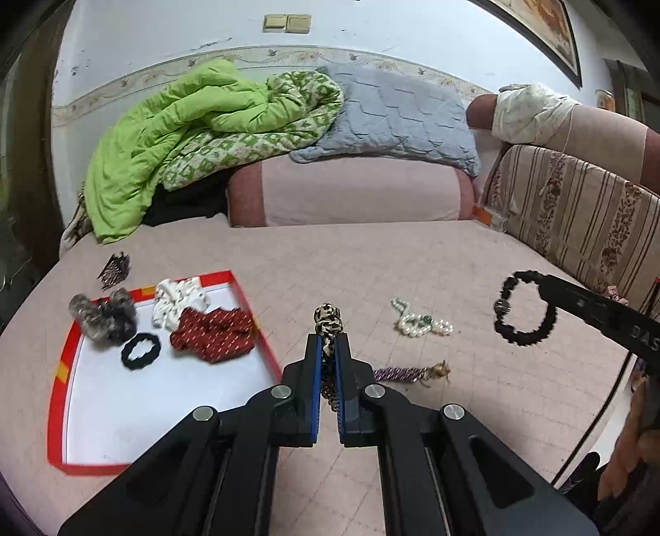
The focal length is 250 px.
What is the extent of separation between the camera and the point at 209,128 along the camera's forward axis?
58.6 cm

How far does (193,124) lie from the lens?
56.9cm

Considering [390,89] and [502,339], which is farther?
[390,89]

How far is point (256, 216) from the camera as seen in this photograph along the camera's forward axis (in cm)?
63.3

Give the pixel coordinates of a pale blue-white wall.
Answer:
[165, 50]

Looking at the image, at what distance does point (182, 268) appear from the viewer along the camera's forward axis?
418 millimetres

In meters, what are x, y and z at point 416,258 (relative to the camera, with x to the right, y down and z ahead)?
(0.181, -0.036, 0.498)

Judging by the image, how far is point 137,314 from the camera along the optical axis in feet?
0.922

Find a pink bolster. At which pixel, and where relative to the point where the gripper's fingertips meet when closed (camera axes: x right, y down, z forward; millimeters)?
(351,194), offset (63, -257, 533)

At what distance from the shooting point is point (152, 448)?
0.149ft

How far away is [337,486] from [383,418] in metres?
0.144

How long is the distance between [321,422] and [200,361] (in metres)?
0.143

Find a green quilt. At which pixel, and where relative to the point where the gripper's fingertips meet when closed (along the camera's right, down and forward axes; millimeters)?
(186, 132), offset (-413, -454, 437)

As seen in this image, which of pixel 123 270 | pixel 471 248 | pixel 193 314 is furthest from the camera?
pixel 471 248

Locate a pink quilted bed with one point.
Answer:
(413, 264)

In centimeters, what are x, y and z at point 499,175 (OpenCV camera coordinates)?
(60.1, -35.3, 69.2)

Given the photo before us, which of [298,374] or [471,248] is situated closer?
[298,374]

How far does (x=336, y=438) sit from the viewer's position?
185mm

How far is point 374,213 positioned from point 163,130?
25.63 inches

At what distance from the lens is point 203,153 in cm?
55.7

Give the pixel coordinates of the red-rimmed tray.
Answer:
(243,305)

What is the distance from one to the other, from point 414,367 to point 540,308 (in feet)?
1.045
